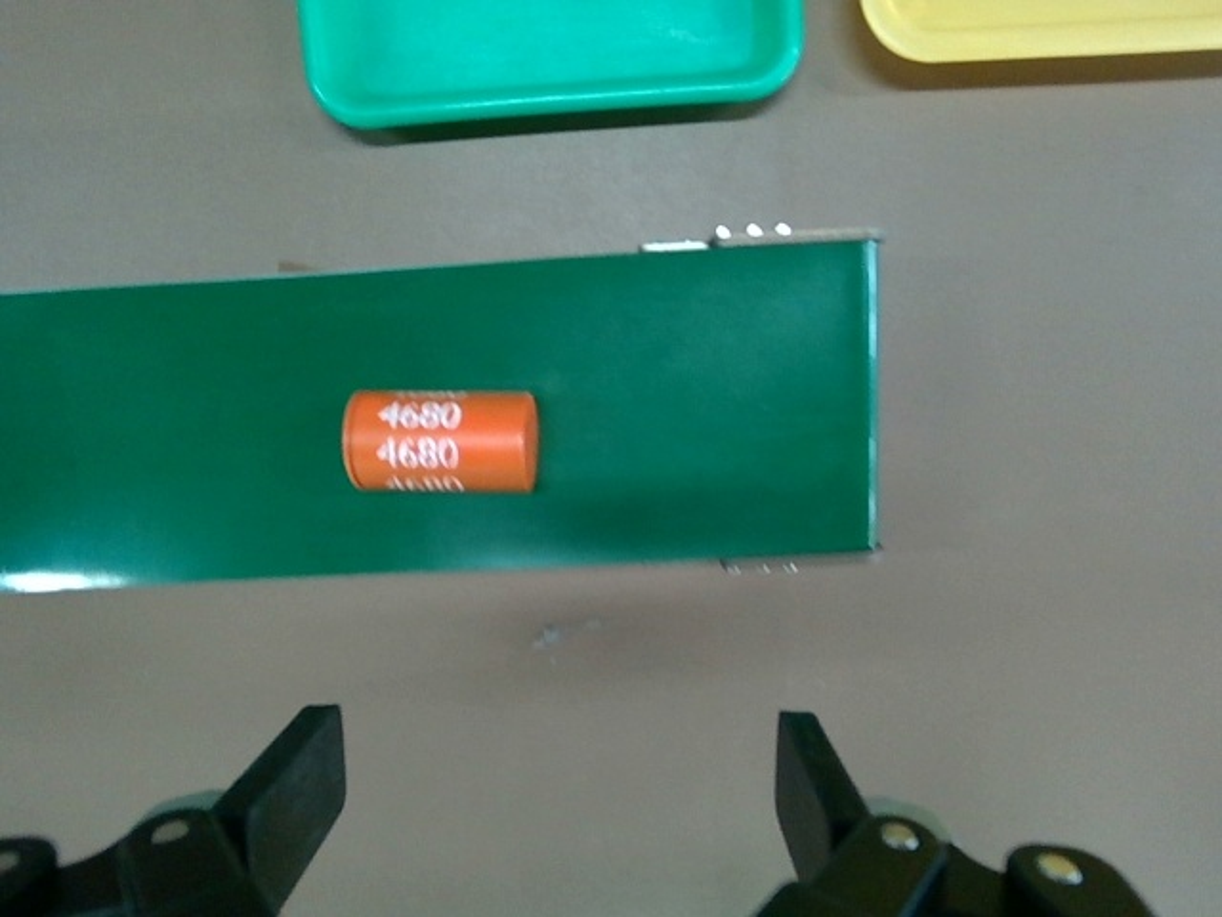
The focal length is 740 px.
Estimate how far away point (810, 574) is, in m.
0.440
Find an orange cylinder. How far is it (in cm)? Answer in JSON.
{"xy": [409, 440], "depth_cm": 33.3}
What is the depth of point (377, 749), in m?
0.466
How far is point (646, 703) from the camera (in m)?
0.457
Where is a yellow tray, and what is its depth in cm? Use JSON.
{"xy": [923, 29], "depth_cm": 38.3}
